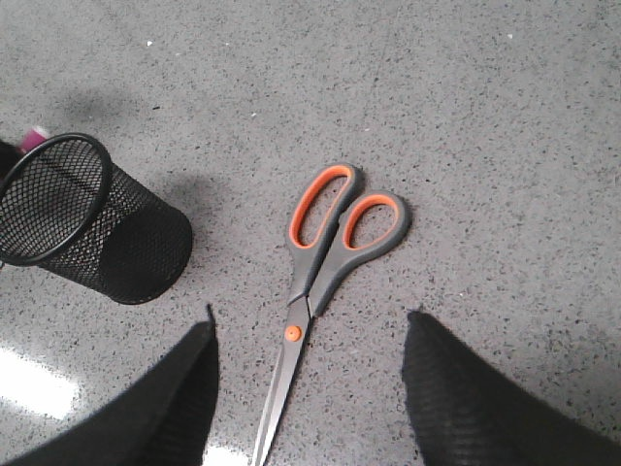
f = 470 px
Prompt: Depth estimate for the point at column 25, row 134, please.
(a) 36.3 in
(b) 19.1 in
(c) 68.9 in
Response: b

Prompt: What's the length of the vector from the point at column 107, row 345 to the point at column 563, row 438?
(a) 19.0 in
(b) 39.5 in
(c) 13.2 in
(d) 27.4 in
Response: c

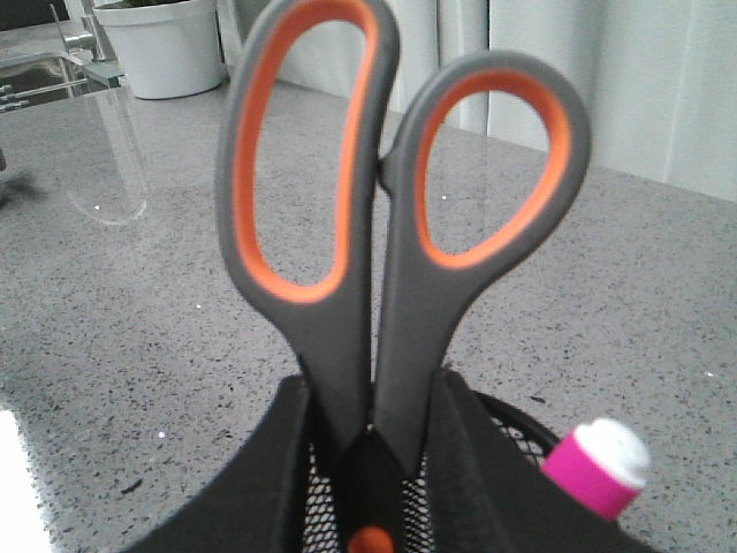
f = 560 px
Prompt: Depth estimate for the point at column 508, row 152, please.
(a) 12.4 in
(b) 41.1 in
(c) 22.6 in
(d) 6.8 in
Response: c

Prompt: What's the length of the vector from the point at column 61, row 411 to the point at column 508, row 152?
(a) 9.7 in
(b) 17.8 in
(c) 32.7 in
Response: b

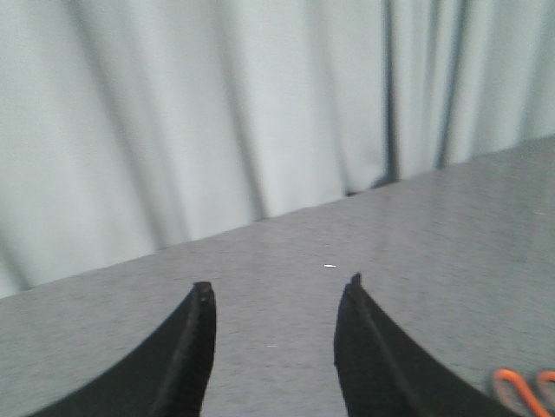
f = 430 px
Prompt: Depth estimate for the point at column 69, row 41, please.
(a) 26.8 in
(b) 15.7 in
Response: b

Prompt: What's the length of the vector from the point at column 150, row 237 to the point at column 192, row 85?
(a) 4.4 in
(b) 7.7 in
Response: b

